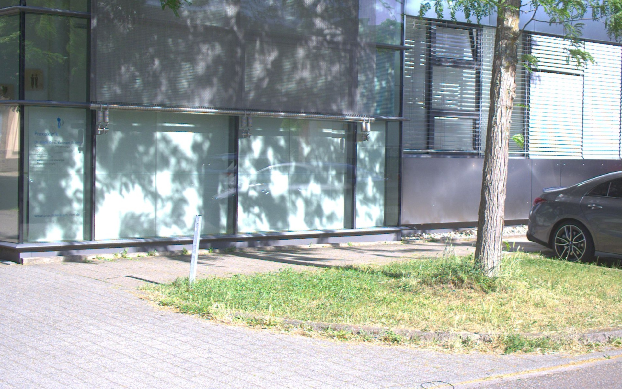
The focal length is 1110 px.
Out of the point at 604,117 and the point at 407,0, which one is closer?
the point at 407,0

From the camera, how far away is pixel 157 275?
40.5ft

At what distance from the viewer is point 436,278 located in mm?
11905

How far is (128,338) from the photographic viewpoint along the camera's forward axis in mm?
9061

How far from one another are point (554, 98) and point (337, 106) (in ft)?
19.5

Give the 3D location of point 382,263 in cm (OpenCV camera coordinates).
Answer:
(94, 93, 1428)

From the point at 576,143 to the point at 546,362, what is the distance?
1212 centimetres

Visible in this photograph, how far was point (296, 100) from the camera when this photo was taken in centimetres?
1535

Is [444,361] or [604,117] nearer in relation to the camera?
[444,361]

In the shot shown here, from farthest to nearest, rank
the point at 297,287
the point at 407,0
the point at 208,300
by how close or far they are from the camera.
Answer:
1. the point at 407,0
2. the point at 297,287
3. the point at 208,300

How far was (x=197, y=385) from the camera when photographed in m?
7.75

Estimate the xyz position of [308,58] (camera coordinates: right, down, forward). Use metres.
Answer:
(-0.01, -1.83, 15.46)

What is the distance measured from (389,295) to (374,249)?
4541mm

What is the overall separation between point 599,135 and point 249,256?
30.2 ft

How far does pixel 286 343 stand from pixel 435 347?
1.27 m

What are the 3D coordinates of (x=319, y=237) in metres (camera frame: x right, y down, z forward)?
(0.15, 0.67, 15.94)

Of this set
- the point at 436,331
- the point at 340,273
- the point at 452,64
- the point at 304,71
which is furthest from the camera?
the point at 452,64

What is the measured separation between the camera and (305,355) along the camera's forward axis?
28.9 ft

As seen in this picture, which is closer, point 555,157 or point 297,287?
point 297,287

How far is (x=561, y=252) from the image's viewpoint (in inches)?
639

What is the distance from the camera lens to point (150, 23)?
1375 cm

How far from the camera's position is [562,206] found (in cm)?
1565

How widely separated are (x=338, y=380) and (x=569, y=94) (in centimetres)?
1350
